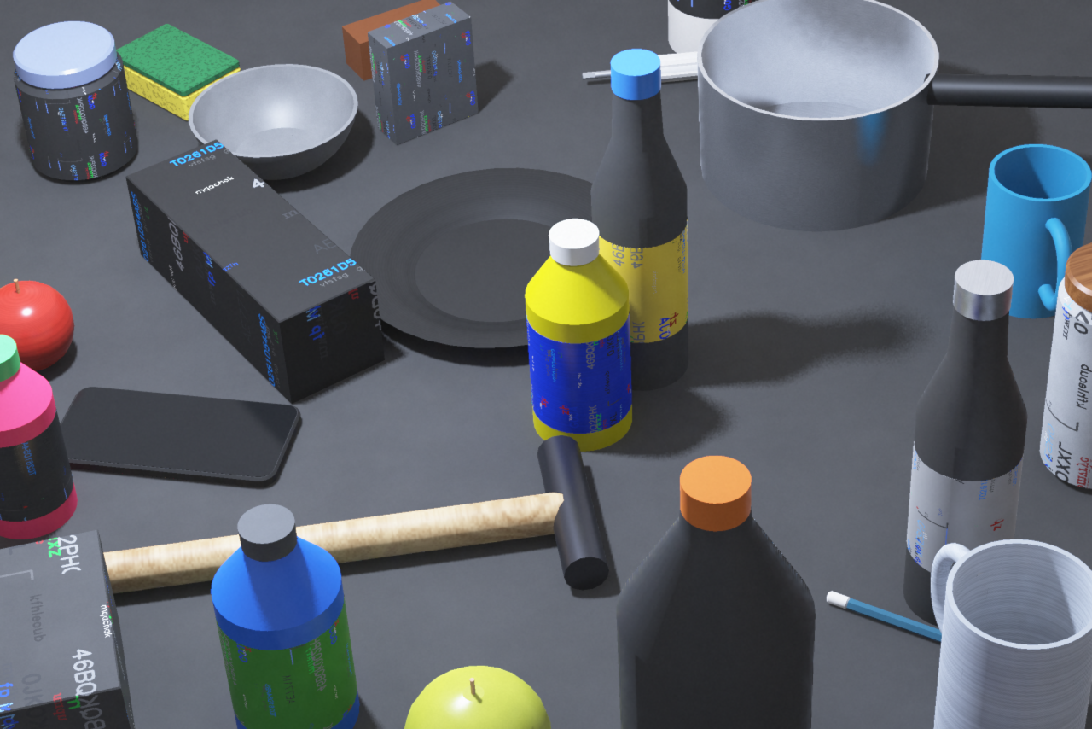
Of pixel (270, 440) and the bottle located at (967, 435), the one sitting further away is pixel (270, 440).
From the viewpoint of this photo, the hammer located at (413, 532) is 1.38 m away.
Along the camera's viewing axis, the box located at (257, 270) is 1.51 m out.
